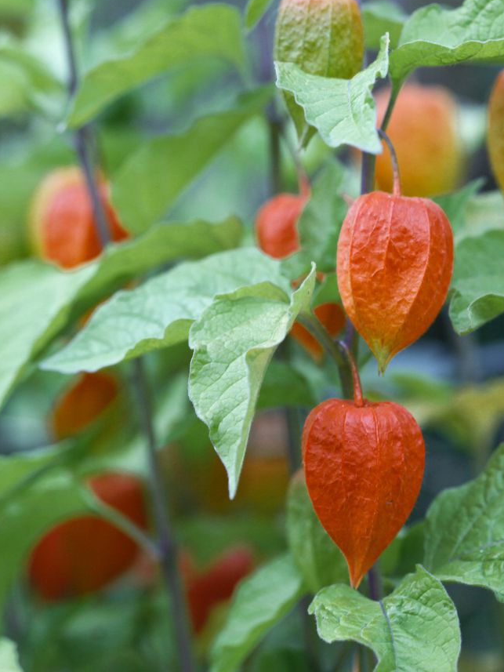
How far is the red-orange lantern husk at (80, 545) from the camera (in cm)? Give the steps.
Edge pixels: (140, 480), (40, 597)
Actual size ≈ 6.6 cm
Apparent size = sqrt((140 - 40)^2 + (597 - 480)^2) = 154 px
Focal length ≈ 2630 px
Depth = focal length * actual size / apparent size = 2630 * 6.6 / 154 = 112.7 cm
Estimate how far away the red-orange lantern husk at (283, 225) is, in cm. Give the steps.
Edge pixels: (281, 193), (281, 259)
Actual size ≈ 2.3 cm
Apparent size = 259 - 193 = 66 px
Depth = focal length * actual size / apparent size = 2630 * 2.3 / 66 = 91.7 cm
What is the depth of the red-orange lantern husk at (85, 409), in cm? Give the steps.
Edge pixels: (113, 375), (54, 436)
Actual size ≈ 3.4 cm
Apparent size = sqrt((113 - 54)^2 + (436 - 375)^2) = 85 px
Depth = focal length * actual size / apparent size = 2630 * 3.4 / 85 = 105.2 cm
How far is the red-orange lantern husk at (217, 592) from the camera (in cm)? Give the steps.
Edge pixels: (252, 553), (190, 623)
Actual size ≈ 4.2 cm
Apparent size = sqrt((252 - 190)^2 + (623 - 553)^2) = 94 px
Depth = focal length * actual size / apparent size = 2630 * 4.2 / 94 = 117.5 cm
